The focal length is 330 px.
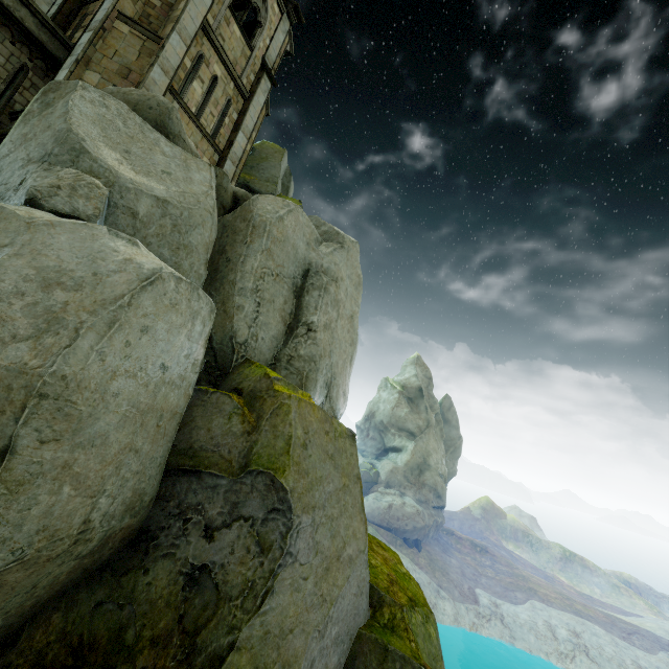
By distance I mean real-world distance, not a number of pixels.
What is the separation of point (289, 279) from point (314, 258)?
6.16ft

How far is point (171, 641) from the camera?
5.69 meters

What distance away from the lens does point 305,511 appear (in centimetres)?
726

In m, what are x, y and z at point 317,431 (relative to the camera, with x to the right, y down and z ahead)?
(-0.44, 2.49, 8.62)

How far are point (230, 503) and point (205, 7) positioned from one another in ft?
58.1

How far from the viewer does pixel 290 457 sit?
751 cm

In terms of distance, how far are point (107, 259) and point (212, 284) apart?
5.68 meters

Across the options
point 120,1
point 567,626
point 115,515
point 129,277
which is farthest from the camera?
point 567,626

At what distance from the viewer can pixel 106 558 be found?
19.5 ft

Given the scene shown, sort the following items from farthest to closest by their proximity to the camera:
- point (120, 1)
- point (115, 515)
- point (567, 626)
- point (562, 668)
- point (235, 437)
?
point (567, 626)
point (562, 668)
point (120, 1)
point (235, 437)
point (115, 515)

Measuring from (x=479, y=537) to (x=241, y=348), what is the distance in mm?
67970

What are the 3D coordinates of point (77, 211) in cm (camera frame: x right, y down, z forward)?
(-474, -227, 618)

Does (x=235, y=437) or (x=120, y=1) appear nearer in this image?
(x=235, y=437)

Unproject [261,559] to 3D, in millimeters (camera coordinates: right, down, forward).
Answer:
(-1435, 4451, 6609)

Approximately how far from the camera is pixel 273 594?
6.37 m

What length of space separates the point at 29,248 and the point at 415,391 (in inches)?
2309

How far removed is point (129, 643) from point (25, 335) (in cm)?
531

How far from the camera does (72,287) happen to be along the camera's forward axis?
15.9 feet

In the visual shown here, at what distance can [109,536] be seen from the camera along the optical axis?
5664 mm

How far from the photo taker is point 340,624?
727 cm

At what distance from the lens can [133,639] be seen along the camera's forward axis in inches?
221

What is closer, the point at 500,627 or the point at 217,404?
the point at 217,404

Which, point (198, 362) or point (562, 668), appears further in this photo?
point (562, 668)
